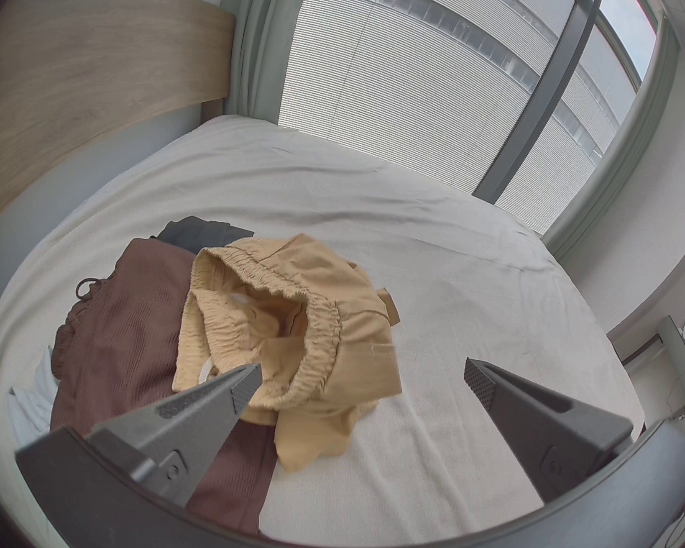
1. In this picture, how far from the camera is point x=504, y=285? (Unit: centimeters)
roughly 53.0 cm
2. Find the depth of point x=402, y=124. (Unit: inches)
roughly 38.9 in
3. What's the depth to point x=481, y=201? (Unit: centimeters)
roughly 109.1 cm
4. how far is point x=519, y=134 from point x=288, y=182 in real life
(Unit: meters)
roughly 1.396 m
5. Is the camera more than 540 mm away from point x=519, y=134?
yes
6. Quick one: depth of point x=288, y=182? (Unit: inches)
roughly 20.9 in
